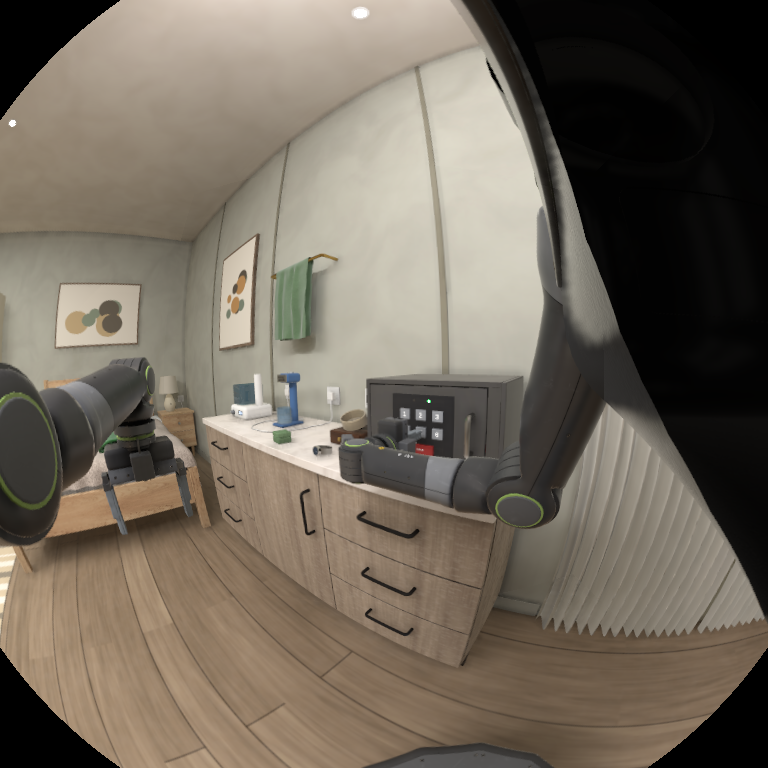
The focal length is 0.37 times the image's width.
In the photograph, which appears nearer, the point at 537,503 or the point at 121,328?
the point at 537,503

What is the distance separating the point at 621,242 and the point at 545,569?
1.15 metres

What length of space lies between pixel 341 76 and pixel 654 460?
7.506 ft

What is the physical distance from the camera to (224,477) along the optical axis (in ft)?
4.25

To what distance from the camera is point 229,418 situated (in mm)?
1398

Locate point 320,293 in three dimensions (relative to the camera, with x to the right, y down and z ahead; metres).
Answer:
(-0.319, -0.454, 1.336)

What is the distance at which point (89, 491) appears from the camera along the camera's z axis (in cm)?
84.4

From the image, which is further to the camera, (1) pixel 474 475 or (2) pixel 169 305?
(2) pixel 169 305

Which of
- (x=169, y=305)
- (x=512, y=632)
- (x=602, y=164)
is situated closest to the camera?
(x=602, y=164)

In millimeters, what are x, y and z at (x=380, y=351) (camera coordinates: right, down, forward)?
(-14, -133, 1146)

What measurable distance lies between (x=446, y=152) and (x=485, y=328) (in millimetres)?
782

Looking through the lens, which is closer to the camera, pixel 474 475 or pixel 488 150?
pixel 474 475

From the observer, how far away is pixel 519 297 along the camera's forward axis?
0.81 meters

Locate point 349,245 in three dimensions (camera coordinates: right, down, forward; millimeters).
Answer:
(-162, -651, 1204)

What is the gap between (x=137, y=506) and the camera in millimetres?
1080

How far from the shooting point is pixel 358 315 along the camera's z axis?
47.27 inches

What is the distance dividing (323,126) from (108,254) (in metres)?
2.93

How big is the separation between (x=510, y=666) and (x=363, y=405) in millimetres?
1245

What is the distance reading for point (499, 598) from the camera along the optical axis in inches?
34.16

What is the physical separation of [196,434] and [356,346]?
282.1 cm

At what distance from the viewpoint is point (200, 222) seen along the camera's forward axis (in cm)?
239.8

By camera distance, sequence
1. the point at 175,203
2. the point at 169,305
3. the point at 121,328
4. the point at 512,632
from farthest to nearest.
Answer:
1. the point at 169,305
2. the point at 121,328
3. the point at 175,203
4. the point at 512,632

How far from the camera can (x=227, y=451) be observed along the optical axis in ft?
3.98
